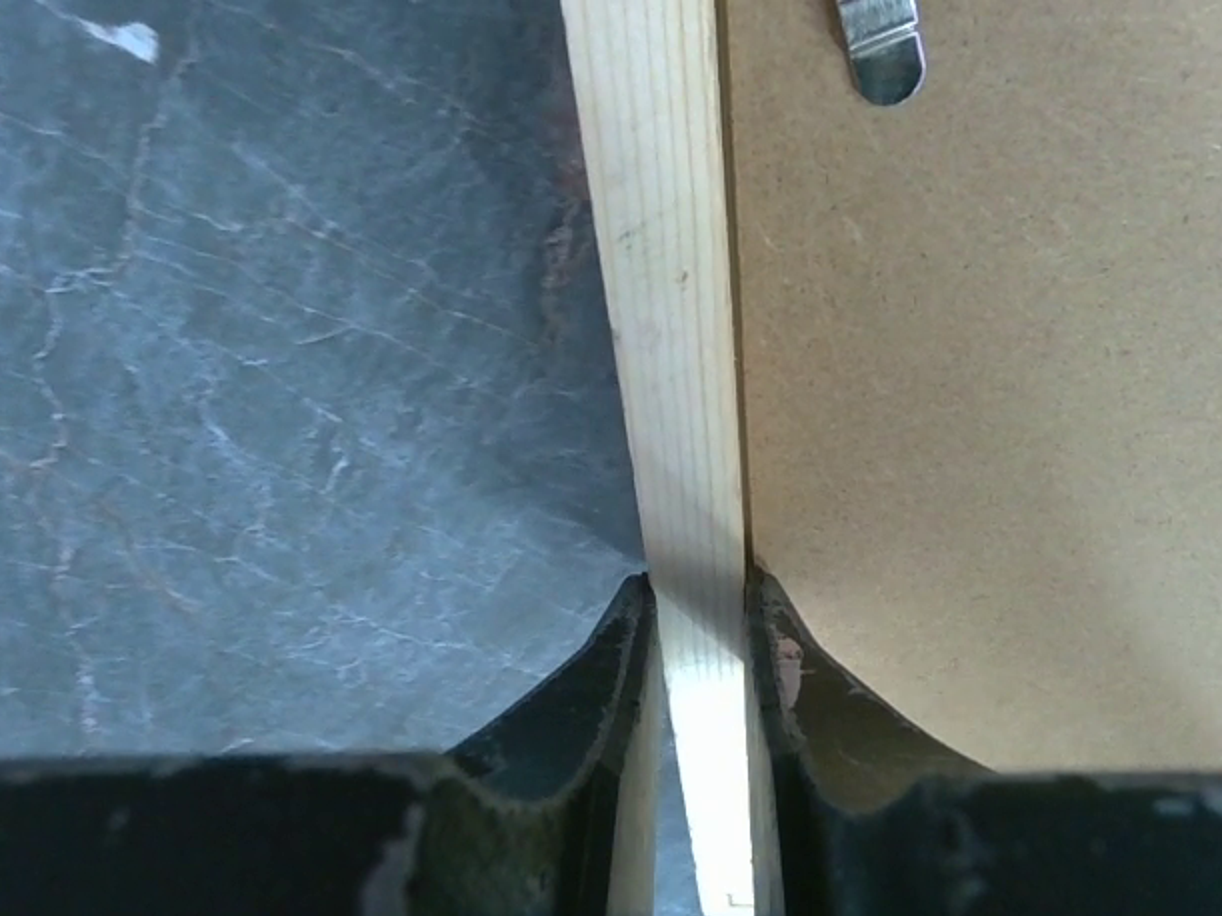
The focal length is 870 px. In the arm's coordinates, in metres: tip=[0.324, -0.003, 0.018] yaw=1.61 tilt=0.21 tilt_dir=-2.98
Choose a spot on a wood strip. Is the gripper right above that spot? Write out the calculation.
Wood strip: pixel (641, 45)
Spot straight below the gripper: (706, 549)
Gap right in the image ≈ -0.006 m
Gap up in the image ≈ 0.087 m
Image right, in the arm's axes = (cos(yaw), sin(yaw)) = (cos(1.61), sin(1.61)) = (-0.039, 0.999)
Image up, in the arm's axes = (-sin(yaw), cos(yaw)) = (-0.999, -0.039)
Move = gap right · image right + gap up · image up = -0.006 · (-0.039, 0.999) + 0.087 · (-0.999, -0.039) = (-0.087, -0.009) m
Target = tip + move = (0.324, -0.003) + (-0.087, -0.009) = (0.237, -0.012) m
Length of the move = √((-0.087)² + (-0.009)²) = 0.087 m
Lined up (within 0.02 m)? 0.087 ≥ 0.02, so no
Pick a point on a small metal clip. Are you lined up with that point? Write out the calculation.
Small metal clip: pixel (893, 81)
Spot straight below the gripper: (706, 549)
Gap right in the image ≈ 0.024 m
Gap up in the image ≈ 0.080 m
Image right, in the arm's axes = (cos(yaw), sin(yaw)) = (cos(1.61), sin(1.61)) = (-0.039, 0.999)
Image up, in the arm's axes = (-sin(yaw), cos(yaw)) = (-0.999, -0.039)
Move = gap right · image right + gap up · image up = 0.024 · (-0.039, 0.999) + 0.080 · (-0.999, -0.039) = (-0.081, 0.021) m
Target = tip + move = (0.324, -0.003) + (-0.081, 0.021) = (0.243, 0.018) m
Length of the move = √((-0.081)² + 0.021²) = 0.084 m
Lined up (within 0.02 m)? 0.084 ≥ 0.02, so no
